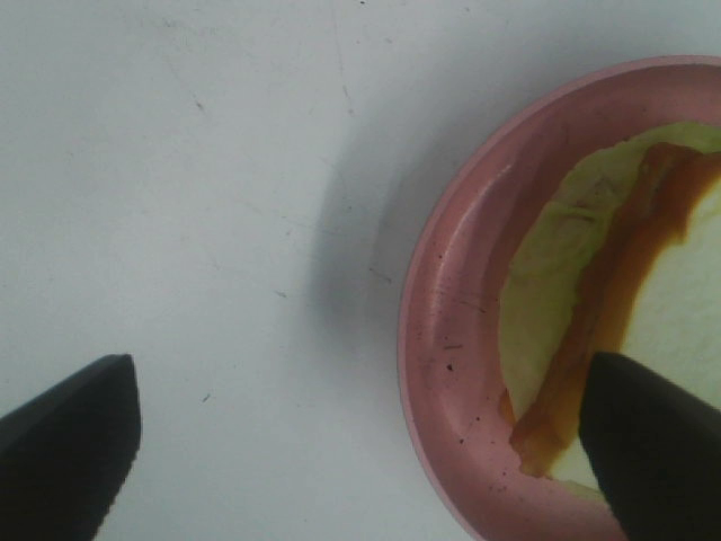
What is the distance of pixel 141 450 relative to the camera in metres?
0.24

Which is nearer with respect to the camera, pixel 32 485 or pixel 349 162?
pixel 32 485

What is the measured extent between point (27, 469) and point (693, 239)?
0.19m

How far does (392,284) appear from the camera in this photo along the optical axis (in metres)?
0.23

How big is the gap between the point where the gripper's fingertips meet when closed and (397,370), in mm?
119

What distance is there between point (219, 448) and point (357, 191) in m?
0.12

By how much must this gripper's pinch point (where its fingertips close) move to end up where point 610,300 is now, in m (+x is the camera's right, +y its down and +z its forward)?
(0.084, -0.013, 0.072)

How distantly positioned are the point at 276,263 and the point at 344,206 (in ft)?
0.12

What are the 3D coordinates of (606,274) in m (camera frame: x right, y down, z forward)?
(0.086, 0.009, 0.197)

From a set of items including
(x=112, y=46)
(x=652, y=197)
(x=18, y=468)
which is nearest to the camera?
(x=18, y=468)

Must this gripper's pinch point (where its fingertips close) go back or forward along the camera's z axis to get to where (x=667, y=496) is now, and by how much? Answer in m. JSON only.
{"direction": "back", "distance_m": 0.027}

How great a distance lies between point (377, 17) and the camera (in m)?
0.22

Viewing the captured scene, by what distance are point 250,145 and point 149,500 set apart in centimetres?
15.5

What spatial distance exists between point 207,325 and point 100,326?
43 mm

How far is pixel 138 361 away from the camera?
0.764ft

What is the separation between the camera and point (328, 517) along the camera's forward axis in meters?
0.24

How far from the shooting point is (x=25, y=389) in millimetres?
233

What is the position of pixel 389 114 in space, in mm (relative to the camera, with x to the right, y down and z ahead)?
(12, -54, 227)

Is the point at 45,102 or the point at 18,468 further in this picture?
the point at 45,102

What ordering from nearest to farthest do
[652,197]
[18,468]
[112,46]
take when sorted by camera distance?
[18,468], [652,197], [112,46]

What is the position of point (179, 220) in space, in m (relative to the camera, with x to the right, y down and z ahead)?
(-0.073, -0.011, 0.227)

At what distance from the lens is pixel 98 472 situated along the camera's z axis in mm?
102

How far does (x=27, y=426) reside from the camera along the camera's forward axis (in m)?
0.09

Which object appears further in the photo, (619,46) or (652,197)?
(619,46)

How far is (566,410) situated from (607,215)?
71 millimetres

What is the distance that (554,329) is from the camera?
21.1cm

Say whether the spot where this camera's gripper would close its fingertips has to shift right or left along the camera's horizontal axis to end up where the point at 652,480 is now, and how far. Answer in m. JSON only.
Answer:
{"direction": "right", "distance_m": 0.050}
